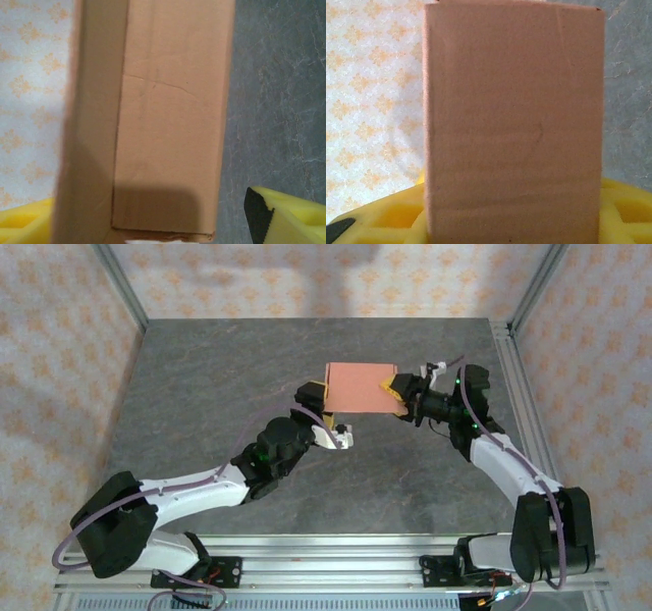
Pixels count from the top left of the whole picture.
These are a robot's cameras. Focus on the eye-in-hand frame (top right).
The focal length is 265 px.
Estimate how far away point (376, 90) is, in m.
0.78
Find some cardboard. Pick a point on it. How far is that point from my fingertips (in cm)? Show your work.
Where the fingertips would meet: at (515, 185), depth ≈ 9.3 cm
Cardboard: at (512, 129), depth ≈ 6.1 cm
Forward = object depth − fingertip depth = 6.1 − 9.3 = -3.2 cm
Right of the fingertips ≈ -0.1 cm
Down from the fingertips ≈ -2.5 cm
Total distance = √(forward² + right² + down²) = √((-3.2)² + (-0.1)² + (-2.5)²) = 4.1 cm
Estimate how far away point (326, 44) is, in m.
0.76
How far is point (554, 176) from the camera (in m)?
0.06
